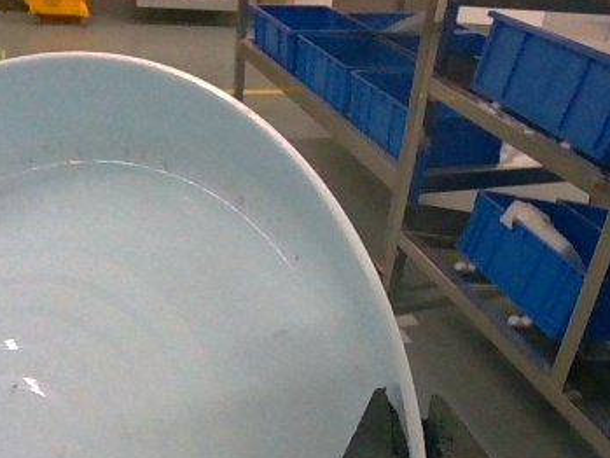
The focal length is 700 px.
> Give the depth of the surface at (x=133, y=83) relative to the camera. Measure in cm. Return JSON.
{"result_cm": 13.4}
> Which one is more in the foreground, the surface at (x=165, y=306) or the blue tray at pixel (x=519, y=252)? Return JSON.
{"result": "surface at (x=165, y=306)"}
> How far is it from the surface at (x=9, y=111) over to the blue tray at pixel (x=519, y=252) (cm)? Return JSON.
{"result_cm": 156.3}
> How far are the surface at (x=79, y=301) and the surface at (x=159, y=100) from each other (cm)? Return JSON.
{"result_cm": 4.3}
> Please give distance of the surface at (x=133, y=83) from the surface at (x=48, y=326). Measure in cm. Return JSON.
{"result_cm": 5.1}
